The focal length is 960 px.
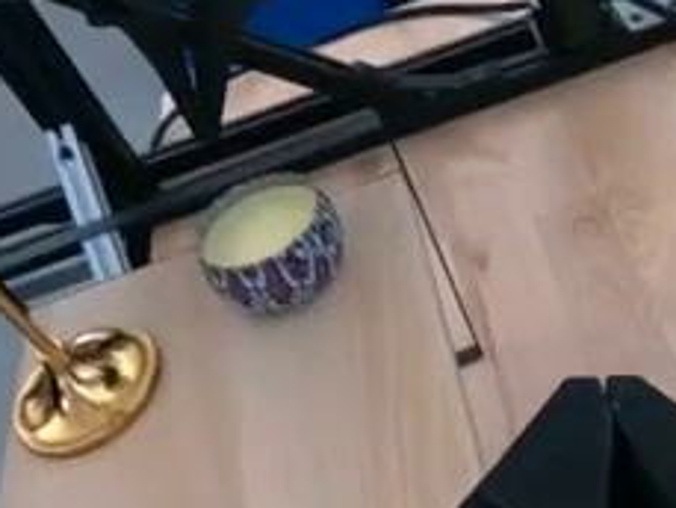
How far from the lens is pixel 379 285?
0.42 meters

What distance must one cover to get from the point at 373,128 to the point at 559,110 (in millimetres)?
140

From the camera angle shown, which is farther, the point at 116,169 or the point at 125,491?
the point at 116,169

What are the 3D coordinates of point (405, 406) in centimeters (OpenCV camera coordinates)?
(2.7, 5.8, 36.8)

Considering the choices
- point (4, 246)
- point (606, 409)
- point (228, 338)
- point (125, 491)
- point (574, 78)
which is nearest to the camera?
point (606, 409)

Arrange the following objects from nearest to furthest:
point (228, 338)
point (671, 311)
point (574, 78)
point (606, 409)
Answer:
point (606, 409), point (228, 338), point (671, 311), point (574, 78)

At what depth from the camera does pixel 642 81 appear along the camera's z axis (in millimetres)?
672

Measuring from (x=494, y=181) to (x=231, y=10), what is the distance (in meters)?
0.31

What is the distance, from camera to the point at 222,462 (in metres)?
0.39

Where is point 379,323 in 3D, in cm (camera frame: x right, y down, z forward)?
(1.8, 2.9, 40.3)

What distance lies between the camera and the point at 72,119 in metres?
0.70

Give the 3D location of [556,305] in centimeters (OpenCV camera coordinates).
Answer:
(13.1, 3.1, 56.1)

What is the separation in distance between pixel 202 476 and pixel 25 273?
0.40 m

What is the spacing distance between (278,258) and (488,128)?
341 mm

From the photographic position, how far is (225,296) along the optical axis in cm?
42.6

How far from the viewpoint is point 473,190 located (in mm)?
661

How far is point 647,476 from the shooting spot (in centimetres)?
7.7

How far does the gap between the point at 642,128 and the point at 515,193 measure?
0.10 meters

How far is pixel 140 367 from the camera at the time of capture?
1.413 ft

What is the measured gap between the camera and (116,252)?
2.300 feet

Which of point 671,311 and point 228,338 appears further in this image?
point 671,311

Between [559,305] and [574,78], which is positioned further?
[574,78]

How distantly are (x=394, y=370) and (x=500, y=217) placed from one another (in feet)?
0.90
